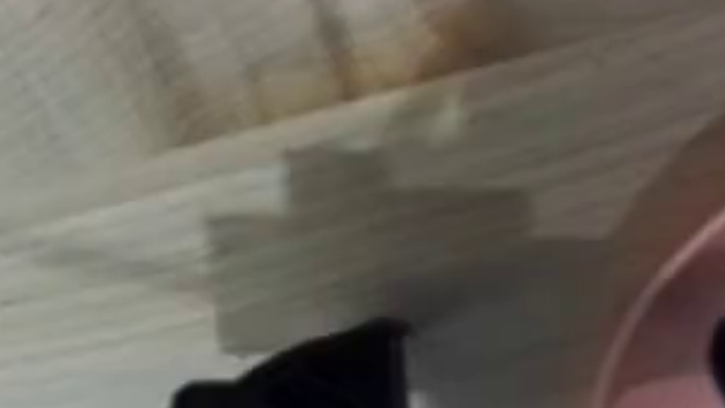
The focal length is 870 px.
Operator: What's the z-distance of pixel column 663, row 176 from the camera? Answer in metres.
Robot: Maybe 0.184 m.
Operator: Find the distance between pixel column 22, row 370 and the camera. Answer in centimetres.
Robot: 20.6 cm from the camera.
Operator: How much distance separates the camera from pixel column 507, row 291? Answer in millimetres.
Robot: 198 mm.
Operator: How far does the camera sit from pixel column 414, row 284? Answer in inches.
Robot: Around 7.7 in.
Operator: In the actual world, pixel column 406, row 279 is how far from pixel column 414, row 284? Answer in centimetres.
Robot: I get 0.2 cm.
